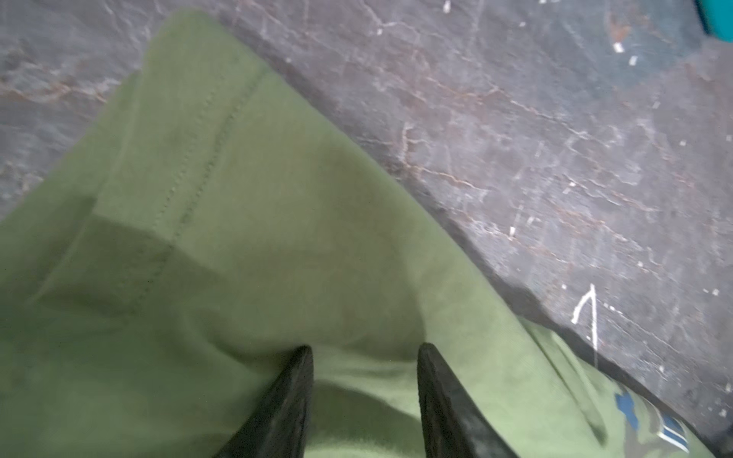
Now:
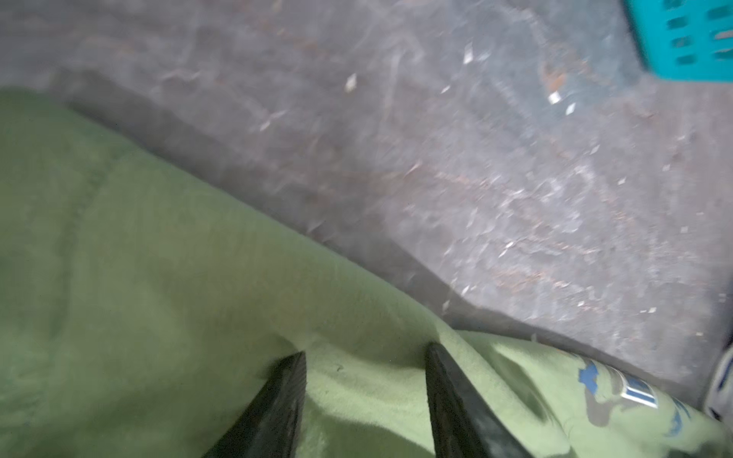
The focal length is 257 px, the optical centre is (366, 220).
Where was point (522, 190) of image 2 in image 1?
[586, 132]
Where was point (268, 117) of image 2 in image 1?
[382, 25]
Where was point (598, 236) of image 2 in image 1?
[658, 195]
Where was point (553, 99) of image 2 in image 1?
[617, 48]
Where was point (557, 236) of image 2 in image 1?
[618, 186]
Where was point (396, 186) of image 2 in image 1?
[477, 104]
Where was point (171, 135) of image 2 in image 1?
[313, 28]
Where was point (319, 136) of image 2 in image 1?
[419, 48]
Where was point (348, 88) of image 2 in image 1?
[446, 10]
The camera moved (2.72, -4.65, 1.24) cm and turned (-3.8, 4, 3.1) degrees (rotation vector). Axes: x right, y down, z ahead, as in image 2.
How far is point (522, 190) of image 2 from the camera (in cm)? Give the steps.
In image 1: (586, 132)
Lens distortion: small
Without the rotation = (586, 132) rotated by (3.8, -4, -3.1) degrees = (556, 107)
Disparity in y = 107 - 190 = -83 px
Pixels from centre = 107 - 220 = -113 px
Depth = (focal length × move down - pixels from centre × move ahead) / disparity = (257 × (-4.65) - (-113) × 1.24) / (-83) = (-1195.05 - (-140.12)) / (-83) = -1054.93 / (-83) = 12.7 cm
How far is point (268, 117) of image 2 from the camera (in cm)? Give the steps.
In image 1: (382, 25)
Lens distortion: small, but non-square pixels can throw off triangulation
Depth by eye ≈ 8.2 cm
